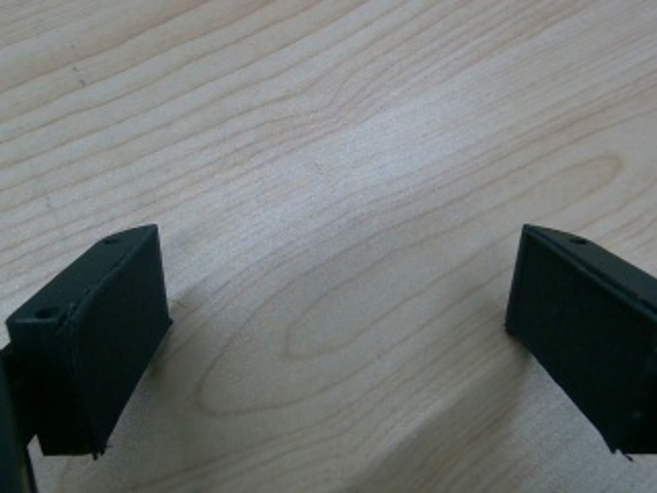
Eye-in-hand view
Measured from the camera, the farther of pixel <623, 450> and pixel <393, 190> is pixel <393, 190>.
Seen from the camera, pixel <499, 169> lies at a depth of 0.123 m.
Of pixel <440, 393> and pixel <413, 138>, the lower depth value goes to pixel <440, 393>.
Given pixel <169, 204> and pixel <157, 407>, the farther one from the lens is pixel <169, 204>.
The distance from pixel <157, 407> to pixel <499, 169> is 0.104 m.
